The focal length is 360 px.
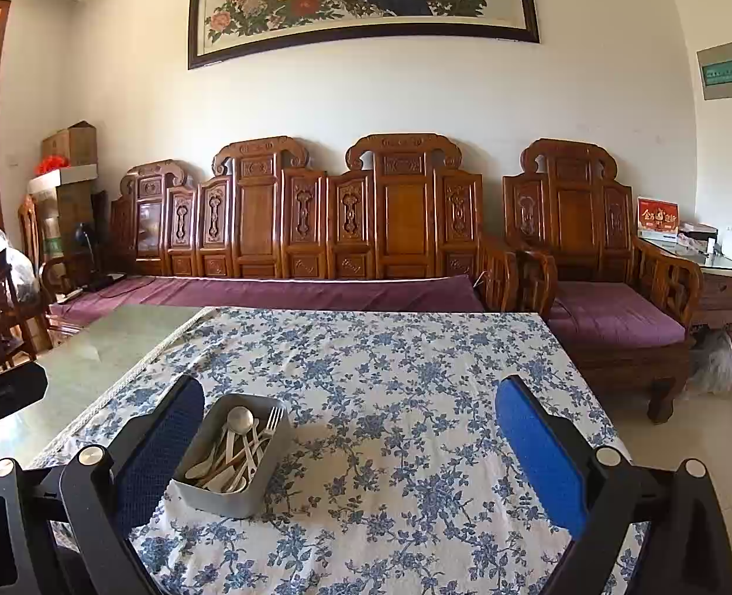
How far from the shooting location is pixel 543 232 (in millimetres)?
1473

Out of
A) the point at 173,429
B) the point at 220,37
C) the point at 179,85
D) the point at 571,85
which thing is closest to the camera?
the point at 173,429

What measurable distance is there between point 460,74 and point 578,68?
626mm

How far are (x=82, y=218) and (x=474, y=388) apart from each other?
7.363ft

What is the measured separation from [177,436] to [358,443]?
0.476m

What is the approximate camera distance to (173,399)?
9.3 cm

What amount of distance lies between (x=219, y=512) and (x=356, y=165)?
1477mm

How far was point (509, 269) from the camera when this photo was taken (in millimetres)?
988

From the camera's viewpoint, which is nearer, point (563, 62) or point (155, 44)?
point (563, 62)

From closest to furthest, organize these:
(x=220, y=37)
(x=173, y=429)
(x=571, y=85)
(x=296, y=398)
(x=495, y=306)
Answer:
(x=173, y=429) < (x=296, y=398) < (x=495, y=306) < (x=571, y=85) < (x=220, y=37)

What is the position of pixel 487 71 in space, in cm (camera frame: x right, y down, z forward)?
(57.4, -102.9, 135.8)

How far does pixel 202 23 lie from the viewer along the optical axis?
1.381 meters

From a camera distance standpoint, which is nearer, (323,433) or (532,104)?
(323,433)

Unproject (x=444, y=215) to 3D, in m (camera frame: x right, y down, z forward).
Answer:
(0.349, -0.357, 1.532)

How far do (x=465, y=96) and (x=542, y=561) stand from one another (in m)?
1.677

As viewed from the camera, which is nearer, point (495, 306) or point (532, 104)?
point (495, 306)

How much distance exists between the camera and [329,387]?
67.3cm

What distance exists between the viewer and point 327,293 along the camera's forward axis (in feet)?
4.716

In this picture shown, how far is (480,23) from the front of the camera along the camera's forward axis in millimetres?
1250

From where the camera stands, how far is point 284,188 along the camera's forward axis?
1.614 m

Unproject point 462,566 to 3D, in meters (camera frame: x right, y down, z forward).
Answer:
(0.113, 0.307, 0.316)

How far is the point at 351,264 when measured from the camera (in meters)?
1.620

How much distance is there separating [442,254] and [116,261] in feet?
6.120
